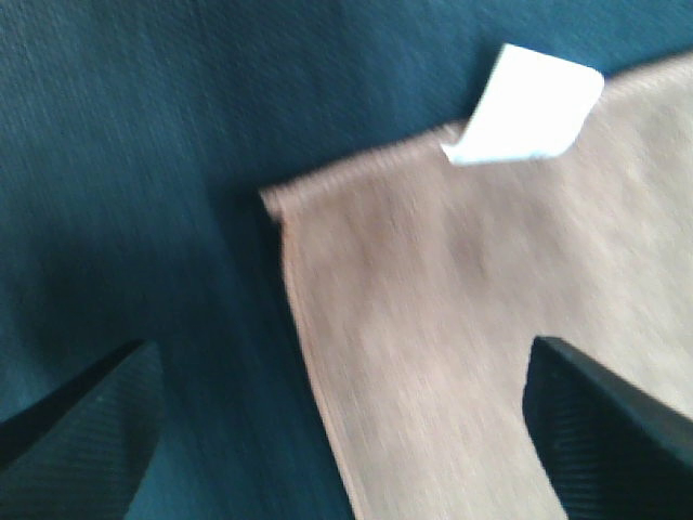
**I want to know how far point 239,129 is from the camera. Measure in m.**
0.137 m

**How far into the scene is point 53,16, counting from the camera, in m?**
0.127 m

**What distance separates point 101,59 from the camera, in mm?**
130 mm

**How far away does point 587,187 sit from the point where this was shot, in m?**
0.154 m

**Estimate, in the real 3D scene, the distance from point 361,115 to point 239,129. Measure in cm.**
3.2 cm

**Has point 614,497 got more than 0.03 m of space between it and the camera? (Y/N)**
Y

